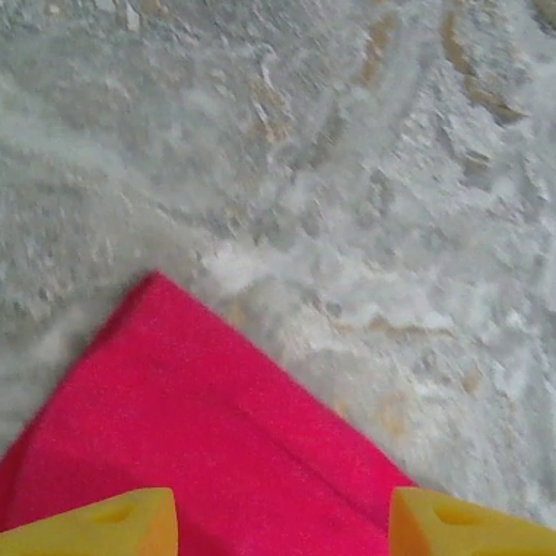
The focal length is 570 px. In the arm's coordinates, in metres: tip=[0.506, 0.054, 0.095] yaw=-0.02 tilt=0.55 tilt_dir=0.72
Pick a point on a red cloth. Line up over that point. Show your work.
Red cloth: at (171, 402)
Spot straight below the gripper: (177, 412)
Gap right in the picture ≈ -0.002 m
Gap up in the picture ≈ 0.003 m
Picture right, in the arm's axes = (cos(yaw), sin(yaw)) = (cos(-0.02), sin(-0.02)) = (1.000, -0.020)
Picture up, in the arm's axes = (-sin(yaw), cos(yaw)) = (0.020, 1.000)
Move = gap right · picture right + gap up · picture up = -0.002 · (1.000, -0.020) + 0.003 · (0.020, 1.000) = (-0.002, 0.003) m
New position = tip + move = (0.506, 0.054) + (-0.002, 0.003) = (0.504, 0.057) m
Length of the move = √((-0.002)² + 0.003²) = 0.004 m
Lined up before the move (within 0.02 m)? 0.004 < 0.02, so yes
